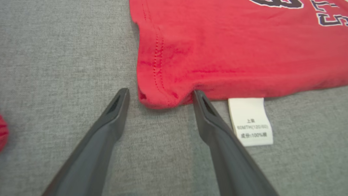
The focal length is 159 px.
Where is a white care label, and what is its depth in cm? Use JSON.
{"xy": [251, 120], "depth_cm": 10.2}
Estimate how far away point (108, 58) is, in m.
0.12
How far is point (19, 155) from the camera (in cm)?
8.0
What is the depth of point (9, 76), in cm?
10.0
